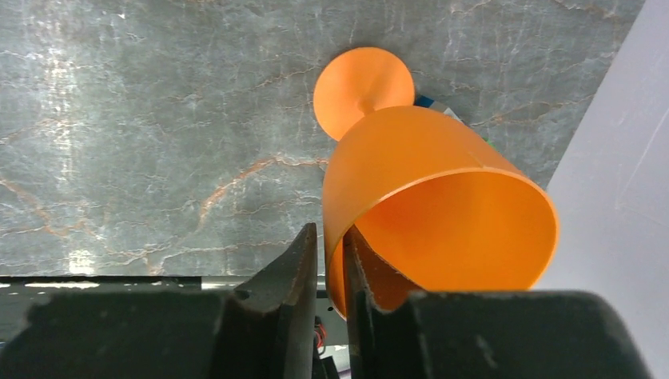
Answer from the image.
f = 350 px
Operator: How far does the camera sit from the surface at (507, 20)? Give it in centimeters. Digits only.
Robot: 26.7
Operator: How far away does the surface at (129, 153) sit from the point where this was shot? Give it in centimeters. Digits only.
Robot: 23.5
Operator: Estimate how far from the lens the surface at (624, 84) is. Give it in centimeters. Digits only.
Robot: 33.1
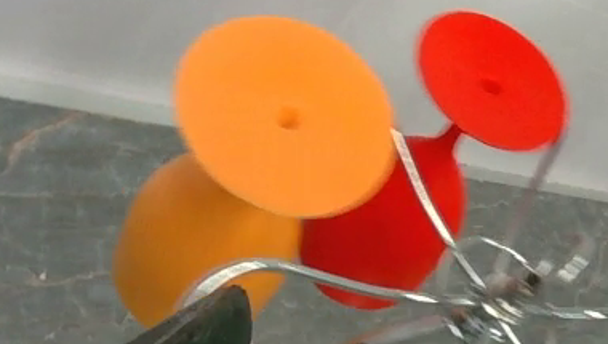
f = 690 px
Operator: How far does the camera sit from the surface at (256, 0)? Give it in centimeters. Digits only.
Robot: 58.1
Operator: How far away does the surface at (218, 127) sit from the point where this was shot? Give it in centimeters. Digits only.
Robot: 22.9
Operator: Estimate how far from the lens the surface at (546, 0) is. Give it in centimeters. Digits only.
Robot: 59.4
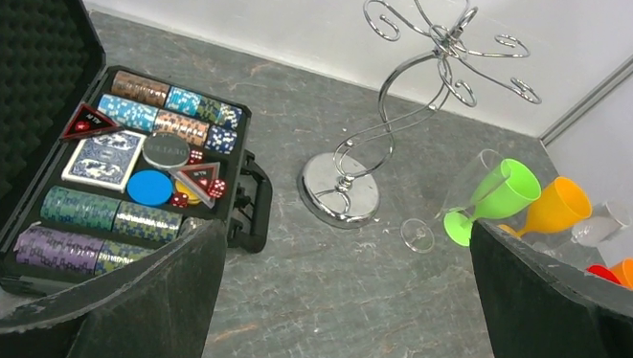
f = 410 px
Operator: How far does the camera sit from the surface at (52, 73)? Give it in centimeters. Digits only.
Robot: 51.0
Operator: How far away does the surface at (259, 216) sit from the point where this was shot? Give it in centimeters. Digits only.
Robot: 59.7
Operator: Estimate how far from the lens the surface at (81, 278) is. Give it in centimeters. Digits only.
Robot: 43.7
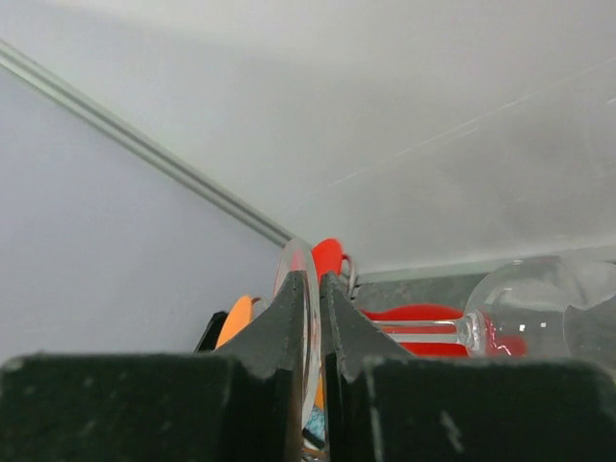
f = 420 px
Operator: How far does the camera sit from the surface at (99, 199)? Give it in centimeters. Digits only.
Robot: 69.5
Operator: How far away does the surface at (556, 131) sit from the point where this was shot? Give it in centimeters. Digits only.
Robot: 39.2
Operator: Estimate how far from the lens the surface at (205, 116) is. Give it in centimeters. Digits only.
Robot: 60.4
